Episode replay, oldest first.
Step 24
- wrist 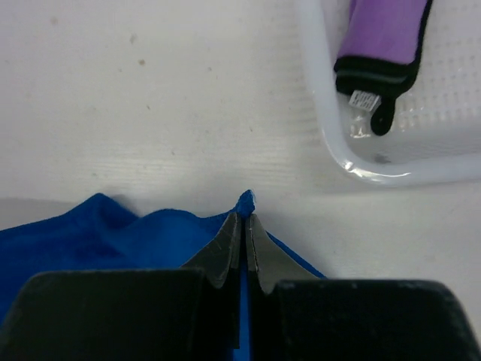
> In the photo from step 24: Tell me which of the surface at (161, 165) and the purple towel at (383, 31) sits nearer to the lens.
The purple towel at (383, 31).
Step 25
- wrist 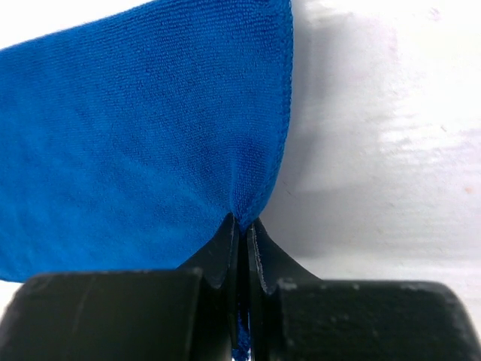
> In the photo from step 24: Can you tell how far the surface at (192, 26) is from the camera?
About 30 centimeters.
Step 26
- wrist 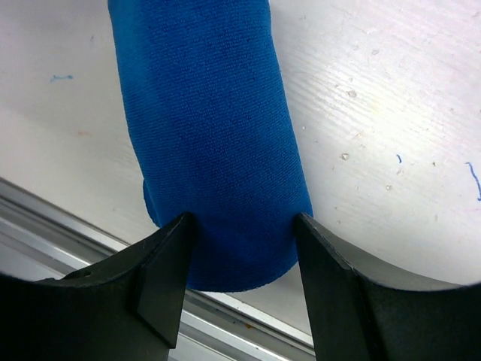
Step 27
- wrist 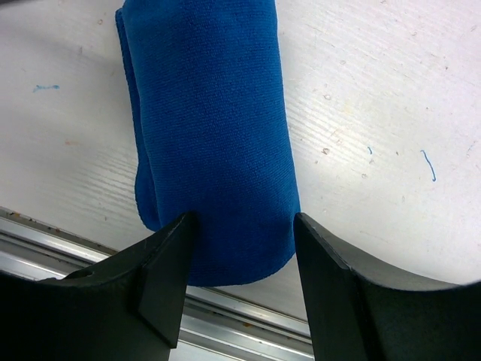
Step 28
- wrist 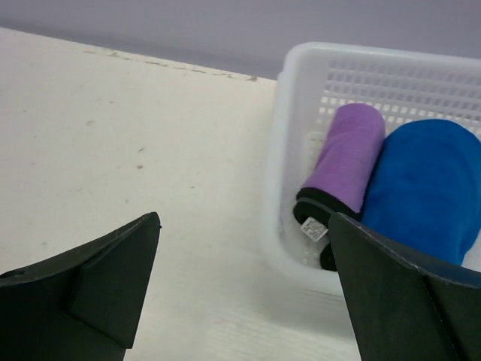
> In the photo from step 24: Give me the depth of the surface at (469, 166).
About 18 centimeters.
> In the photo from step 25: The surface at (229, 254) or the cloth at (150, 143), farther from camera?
The cloth at (150, 143).
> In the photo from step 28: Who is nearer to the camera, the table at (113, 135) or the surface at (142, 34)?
The table at (113, 135).
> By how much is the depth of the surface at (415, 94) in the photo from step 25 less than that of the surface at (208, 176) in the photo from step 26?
3 centimeters.
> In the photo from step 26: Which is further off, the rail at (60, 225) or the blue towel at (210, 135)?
The rail.
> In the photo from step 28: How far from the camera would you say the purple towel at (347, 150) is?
About 30 centimeters.
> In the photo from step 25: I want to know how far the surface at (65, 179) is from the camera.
About 17 centimeters.
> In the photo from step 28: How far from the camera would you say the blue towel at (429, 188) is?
About 25 centimeters.
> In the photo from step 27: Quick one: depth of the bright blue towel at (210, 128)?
About 14 centimeters.
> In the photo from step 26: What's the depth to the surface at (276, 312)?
About 20 centimeters.
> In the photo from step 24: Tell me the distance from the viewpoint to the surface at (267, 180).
About 29 centimeters.
